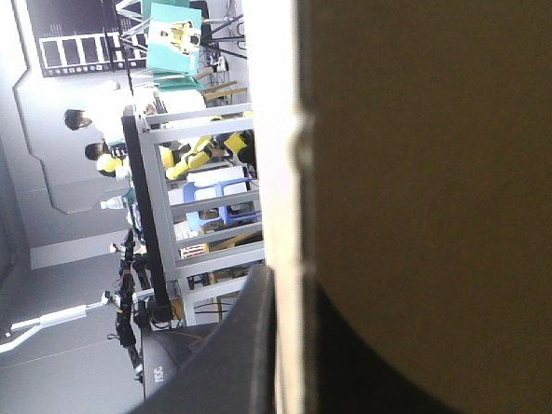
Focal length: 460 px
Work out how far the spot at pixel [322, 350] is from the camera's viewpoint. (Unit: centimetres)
It's about 7.9 cm away.
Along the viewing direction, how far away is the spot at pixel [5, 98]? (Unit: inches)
Close to 161.7 in.
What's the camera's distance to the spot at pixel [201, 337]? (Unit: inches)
Somewhere near 58.9 in.
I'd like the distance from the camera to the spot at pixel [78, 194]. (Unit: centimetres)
It's about 452.7 cm away.
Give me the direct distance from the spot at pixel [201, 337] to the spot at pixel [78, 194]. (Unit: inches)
The distance is about 138.1 in.
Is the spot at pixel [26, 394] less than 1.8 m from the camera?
No.
